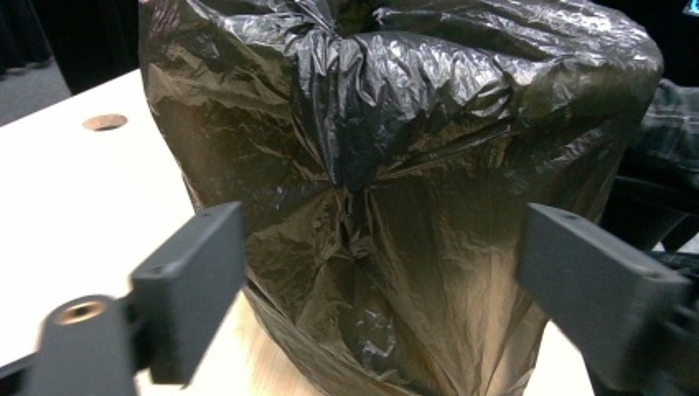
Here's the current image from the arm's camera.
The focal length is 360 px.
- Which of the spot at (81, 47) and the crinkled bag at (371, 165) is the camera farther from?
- The spot at (81, 47)
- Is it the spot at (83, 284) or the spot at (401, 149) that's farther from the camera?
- The spot at (83, 284)
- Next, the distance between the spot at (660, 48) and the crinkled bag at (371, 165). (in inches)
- 58.4 inches
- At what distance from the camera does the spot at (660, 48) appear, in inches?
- 44.2 inches
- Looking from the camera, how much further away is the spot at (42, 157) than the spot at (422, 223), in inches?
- 9.7 inches
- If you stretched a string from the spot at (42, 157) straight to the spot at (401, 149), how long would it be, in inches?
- 16.8 inches
